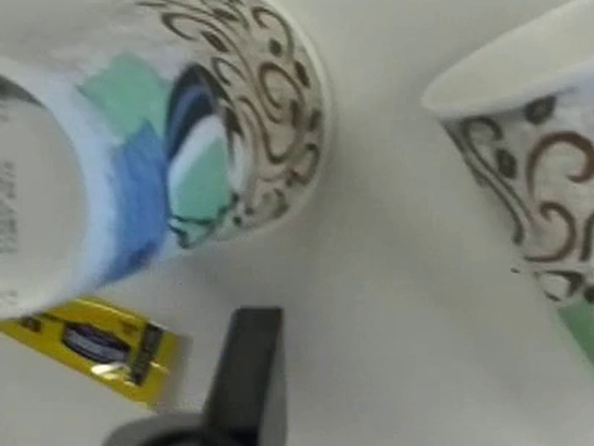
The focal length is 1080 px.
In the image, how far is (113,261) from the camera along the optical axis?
24.7 cm

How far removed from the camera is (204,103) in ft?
0.889

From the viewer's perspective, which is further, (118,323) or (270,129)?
(118,323)

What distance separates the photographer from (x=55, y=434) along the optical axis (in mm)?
407

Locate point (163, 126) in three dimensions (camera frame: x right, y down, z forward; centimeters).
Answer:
(-3.1, -2.3, 25.5)

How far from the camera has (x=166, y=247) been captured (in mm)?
270

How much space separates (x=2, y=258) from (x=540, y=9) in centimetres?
16.0

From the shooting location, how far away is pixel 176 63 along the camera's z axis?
0.887ft

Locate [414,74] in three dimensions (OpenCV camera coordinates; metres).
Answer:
(0.035, -0.044, 0.318)

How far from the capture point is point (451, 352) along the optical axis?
339mm

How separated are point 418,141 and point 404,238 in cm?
3.1

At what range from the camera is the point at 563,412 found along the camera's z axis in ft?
1.083

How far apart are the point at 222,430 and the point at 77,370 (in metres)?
0.267

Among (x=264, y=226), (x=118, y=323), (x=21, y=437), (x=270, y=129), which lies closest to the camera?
(x=270, y=129)

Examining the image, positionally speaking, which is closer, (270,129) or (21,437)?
(270,129)

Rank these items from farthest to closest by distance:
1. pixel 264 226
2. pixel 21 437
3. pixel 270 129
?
pixel 21 437 → pixel 264 226 → pixel 270 129

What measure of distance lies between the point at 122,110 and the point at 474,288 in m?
0.134

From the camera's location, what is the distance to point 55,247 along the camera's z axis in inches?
9.85

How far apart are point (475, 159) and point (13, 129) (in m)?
0.106

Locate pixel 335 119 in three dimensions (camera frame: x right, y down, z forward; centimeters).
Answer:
(1.2, -3.2, 33.1)

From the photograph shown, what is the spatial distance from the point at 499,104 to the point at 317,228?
0.121 m

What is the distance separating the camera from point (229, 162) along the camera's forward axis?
0.918 ft

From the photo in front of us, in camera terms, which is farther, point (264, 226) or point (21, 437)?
point (21, 437)
